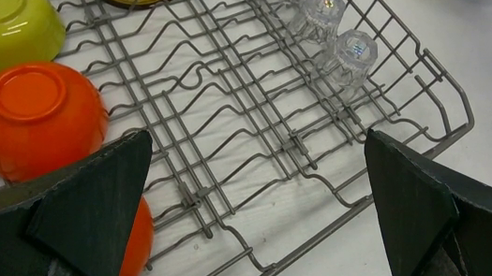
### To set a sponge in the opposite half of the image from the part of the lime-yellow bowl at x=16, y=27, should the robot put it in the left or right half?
Right.

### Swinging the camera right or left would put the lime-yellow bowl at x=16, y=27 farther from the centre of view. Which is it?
Right.

